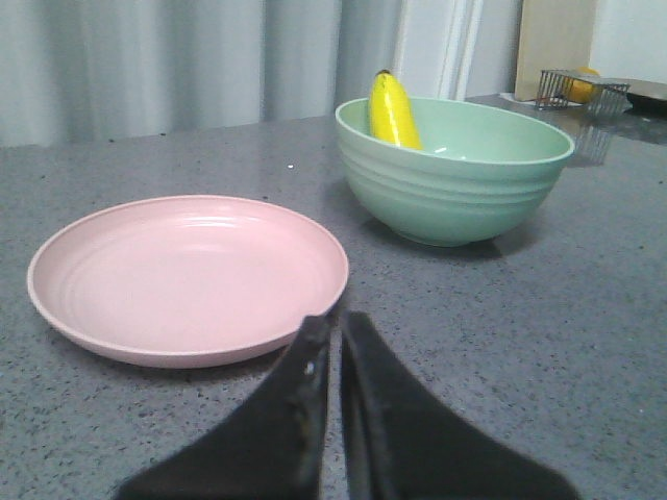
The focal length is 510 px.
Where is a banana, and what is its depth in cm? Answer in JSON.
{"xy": [390, 111], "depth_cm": 46.2}
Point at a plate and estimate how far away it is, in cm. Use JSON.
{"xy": [174, 281], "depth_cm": 35.4}
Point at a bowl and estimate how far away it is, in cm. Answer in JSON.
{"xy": [490, 164], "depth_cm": 34.6}
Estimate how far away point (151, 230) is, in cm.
40.0
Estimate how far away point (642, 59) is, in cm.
108.5
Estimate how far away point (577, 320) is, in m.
0.366
